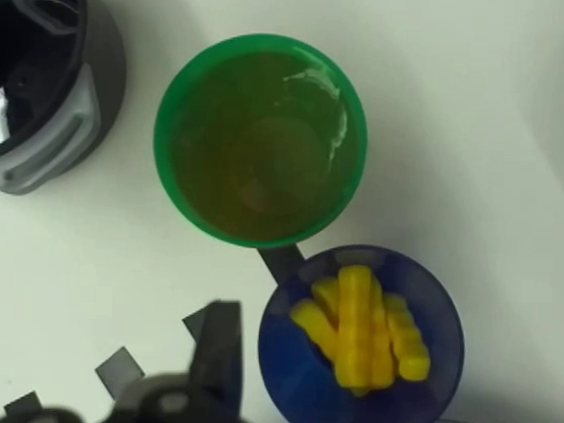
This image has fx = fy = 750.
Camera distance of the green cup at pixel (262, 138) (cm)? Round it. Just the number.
35
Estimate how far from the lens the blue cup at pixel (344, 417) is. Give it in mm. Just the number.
299
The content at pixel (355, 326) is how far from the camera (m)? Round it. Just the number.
0.31
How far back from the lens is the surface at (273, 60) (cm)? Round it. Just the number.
28
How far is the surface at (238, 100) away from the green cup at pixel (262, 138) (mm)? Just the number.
38
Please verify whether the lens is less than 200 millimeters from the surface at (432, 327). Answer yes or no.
no
